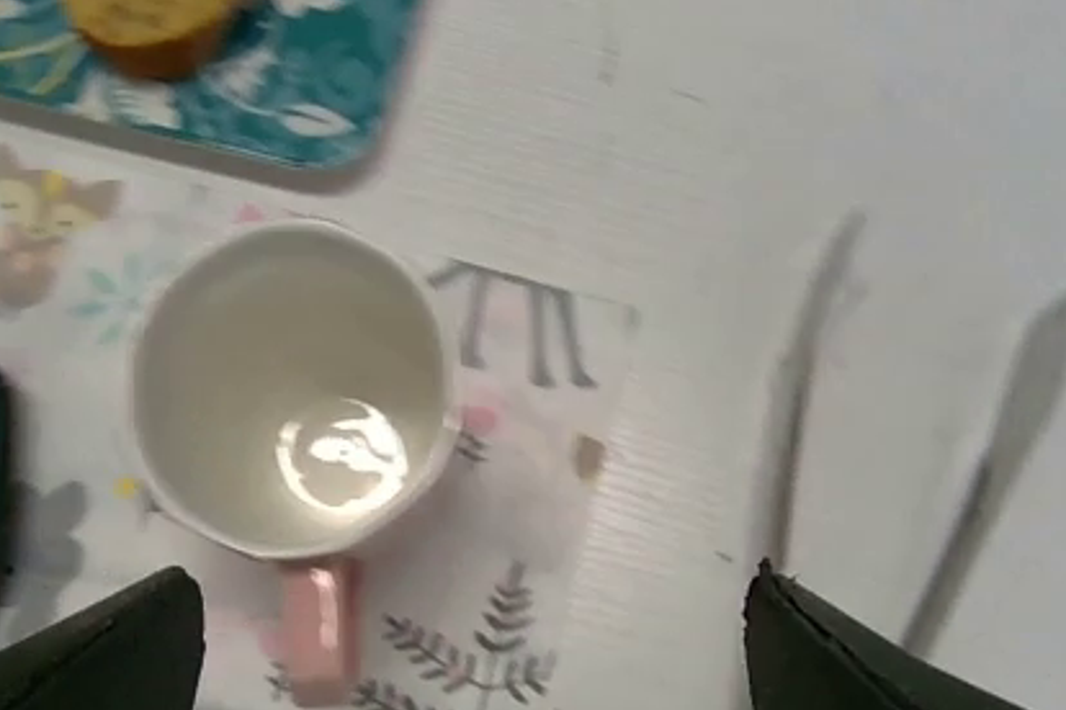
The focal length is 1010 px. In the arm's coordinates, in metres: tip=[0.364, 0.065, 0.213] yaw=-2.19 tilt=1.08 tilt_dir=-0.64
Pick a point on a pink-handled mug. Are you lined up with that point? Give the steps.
Pink-handled mug: pixel (297, 392)
Spot straight below the gripper: (474, 644)
Offset right in the picture ≈ -0.046 m
Offset up in the picture ≈ 0.059 m
Picture right, in the arm's axes = (cos(yaw), sin(yaw)) = (cos(-2.19), sin(-2.19)) = (-0.580, -0.814)
Picture up, in the arm's axes = (-sin(yaw), cos(yaw)) = (0.814, -0.580)
Move = offset right · picture right + offset up · picture up = -0.046 · (-0.580, -0.814) + 0.059 · (0.814, -0.580) = (0.075, 0.003) m
Goal = tip + move = (0.364, 0.065) + (0.075, 0.003) = (0.439, 0.068) m
Distance to move = √(0.075² + 0.003²) = 0.075 m
Lined up (within 0.02 m)? 0.075 ≥ 0.02, so no
